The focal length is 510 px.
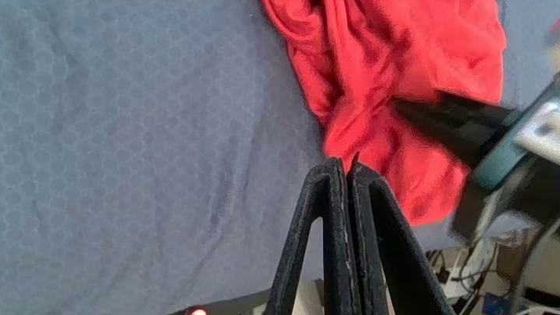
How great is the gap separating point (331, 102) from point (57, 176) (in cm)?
16.2

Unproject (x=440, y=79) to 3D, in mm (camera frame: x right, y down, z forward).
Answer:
(102, -49, 321)

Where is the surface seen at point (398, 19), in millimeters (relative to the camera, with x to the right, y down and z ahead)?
(69, -80, 296)

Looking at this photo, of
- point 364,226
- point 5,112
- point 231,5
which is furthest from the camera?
point 231,5

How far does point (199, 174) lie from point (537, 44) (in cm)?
36.6

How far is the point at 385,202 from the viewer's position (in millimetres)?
111

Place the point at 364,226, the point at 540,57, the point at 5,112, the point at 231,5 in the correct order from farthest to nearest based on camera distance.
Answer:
1. the point at 540,57
2. the point at 231,5
3. the point at 5,112
4. the point at 364,226

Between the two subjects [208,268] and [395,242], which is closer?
[395,242]

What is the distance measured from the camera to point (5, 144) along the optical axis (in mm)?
222

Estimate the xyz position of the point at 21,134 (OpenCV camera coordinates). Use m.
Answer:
(-0.113, -0.010, 0.225)

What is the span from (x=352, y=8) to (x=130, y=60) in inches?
5.14

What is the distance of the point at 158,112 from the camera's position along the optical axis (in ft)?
0.863

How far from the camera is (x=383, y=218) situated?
0.359ft

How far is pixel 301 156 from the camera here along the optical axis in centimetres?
33.3

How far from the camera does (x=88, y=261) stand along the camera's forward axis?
0.260 meters

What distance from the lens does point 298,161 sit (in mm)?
332

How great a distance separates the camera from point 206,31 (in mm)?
274

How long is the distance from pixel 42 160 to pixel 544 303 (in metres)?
1.458

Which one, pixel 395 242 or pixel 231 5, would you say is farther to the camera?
pixel 231 5

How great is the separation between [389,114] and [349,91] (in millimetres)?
36

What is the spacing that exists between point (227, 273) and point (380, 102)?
149 millimetres

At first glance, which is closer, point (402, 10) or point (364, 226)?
point (364, 226)

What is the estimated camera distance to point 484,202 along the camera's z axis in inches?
9.86
